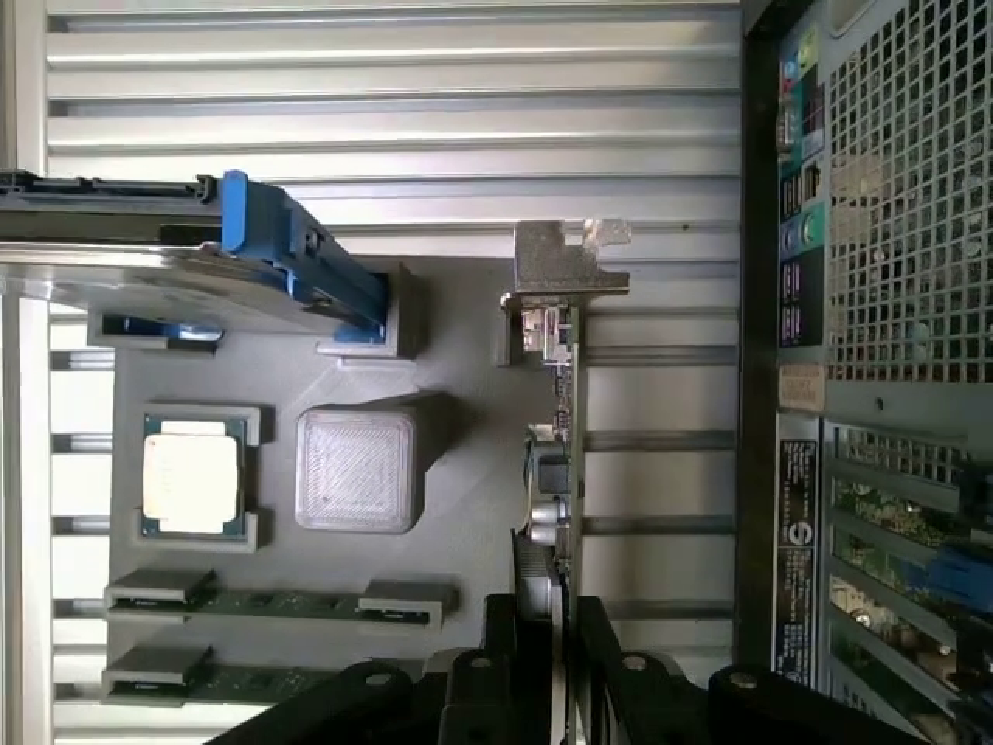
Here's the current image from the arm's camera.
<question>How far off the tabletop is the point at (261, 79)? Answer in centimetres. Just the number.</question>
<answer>0.0</answer>
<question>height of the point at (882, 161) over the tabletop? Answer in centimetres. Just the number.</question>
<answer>8.8</answer>
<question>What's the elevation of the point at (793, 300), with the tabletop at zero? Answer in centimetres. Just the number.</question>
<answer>3.0</answer>
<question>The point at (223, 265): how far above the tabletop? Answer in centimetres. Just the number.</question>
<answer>14.8</answer>
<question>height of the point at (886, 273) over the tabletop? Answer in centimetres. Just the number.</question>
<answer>8.9</answer>
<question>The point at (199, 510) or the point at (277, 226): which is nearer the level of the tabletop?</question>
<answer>point at (199, 510)</answer>
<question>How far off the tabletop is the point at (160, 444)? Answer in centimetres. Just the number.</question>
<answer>2.3</answer>
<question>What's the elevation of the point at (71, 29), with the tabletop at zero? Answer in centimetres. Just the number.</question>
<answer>0.0</answer>
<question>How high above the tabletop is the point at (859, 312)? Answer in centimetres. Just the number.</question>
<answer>7.6</answer>
